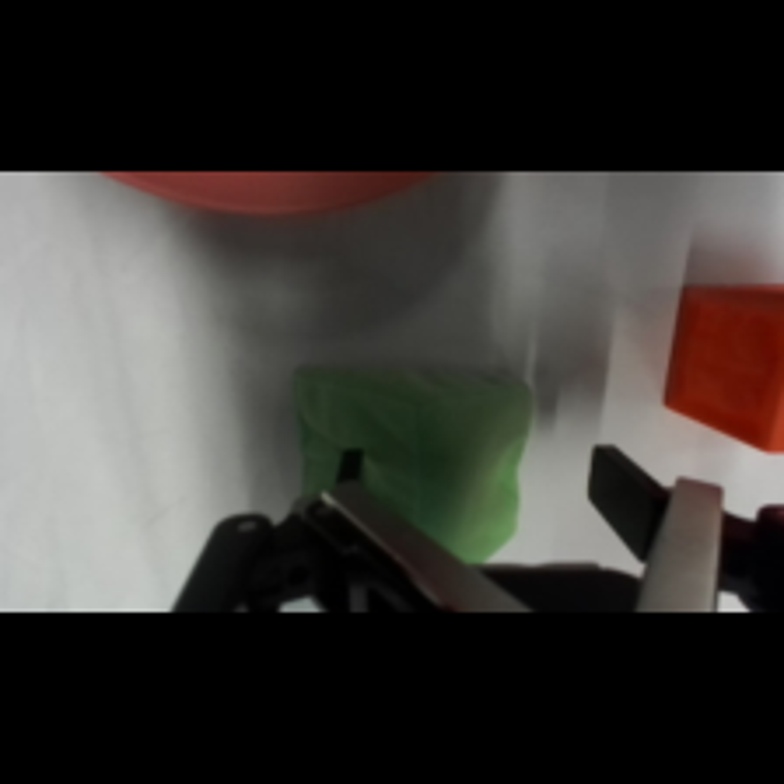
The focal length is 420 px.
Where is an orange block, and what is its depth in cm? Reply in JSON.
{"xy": [729, 355], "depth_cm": 16.2}
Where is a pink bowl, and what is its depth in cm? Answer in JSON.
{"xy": [225, 190], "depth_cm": 10.6}
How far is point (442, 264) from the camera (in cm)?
17.0
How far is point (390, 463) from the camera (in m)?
0.14
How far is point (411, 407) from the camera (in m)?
0.14
